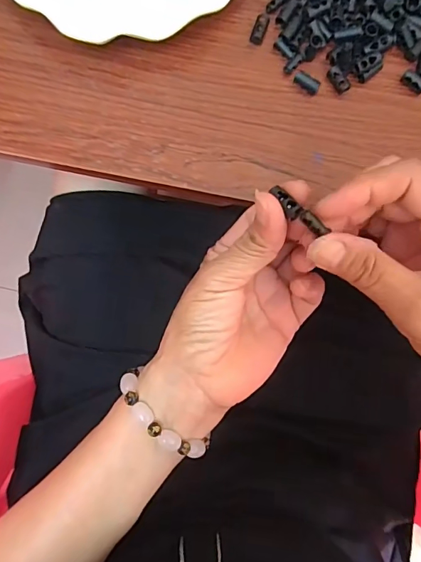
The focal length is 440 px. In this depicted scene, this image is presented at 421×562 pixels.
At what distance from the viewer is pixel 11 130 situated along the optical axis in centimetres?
28.8

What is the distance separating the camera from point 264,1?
0.31 m

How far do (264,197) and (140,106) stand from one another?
0.455ft

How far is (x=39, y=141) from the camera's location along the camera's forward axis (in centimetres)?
28.9

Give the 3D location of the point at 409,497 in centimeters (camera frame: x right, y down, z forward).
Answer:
(19.9, 21.7, 43.6)

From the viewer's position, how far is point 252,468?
1.106 feet

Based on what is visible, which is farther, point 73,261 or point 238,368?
point 73,261

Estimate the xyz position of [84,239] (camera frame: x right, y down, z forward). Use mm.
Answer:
(-108, -36, 374)

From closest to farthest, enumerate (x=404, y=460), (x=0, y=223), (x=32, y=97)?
1. (x=32, y=97)
2. (x=404, y=460)
3. (x=0, y=223)

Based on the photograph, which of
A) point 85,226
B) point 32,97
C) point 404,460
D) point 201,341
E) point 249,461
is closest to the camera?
point 201,341

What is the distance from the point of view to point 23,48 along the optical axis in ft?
0.95

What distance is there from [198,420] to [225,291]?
77 mm

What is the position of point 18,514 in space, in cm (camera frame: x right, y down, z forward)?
(-12.1, 14.8, 27.6)

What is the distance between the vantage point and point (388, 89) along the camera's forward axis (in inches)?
12.22

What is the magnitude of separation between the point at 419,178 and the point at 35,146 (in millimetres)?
233

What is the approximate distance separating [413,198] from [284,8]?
0.617 ft

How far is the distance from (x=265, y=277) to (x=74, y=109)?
0.558 ft

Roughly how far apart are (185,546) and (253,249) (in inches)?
7.91

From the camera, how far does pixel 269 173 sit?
30.3 centimetres

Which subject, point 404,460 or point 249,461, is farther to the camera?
point 404,460

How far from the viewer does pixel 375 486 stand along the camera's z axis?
0.38 metres

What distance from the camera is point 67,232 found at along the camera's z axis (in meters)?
0.38

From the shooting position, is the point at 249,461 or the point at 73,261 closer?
the point at 249,461
